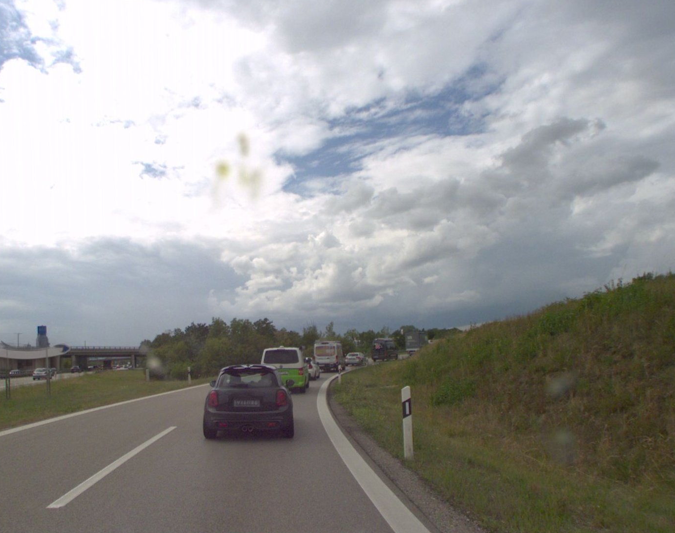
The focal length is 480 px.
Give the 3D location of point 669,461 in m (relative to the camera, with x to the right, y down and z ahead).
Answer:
(4.29, 2.62, 7.11)

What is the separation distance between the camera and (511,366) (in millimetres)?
14863

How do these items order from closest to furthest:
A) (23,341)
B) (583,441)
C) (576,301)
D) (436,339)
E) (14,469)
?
(14,469)
(583,441)
(576,301)
(23,341)
(436,339)

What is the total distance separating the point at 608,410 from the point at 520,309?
12.4 metres

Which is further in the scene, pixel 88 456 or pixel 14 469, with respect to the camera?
pixel 88 456

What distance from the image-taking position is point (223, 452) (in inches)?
281

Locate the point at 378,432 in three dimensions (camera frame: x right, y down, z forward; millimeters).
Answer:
(759, 3196, 9332)

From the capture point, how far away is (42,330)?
20.2m

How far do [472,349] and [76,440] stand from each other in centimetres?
1500

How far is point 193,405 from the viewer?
14.7 meters

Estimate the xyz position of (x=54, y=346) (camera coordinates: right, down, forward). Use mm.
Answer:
(-13412, 3530, 20120)

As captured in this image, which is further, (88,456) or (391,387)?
(391,387)

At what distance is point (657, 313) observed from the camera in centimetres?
1202

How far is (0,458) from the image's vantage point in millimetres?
6188

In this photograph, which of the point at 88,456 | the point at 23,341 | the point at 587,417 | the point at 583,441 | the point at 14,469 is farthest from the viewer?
the point at 23,341

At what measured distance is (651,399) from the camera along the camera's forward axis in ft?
29.1

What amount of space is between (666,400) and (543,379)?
13.3 ft

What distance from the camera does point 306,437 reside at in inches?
342

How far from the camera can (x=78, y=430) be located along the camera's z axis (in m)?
9.19

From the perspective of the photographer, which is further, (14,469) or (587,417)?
(587,417)

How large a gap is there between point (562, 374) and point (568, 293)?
8.82 m

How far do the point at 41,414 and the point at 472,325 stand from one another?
2088cm

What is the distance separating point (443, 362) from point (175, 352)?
4584cm
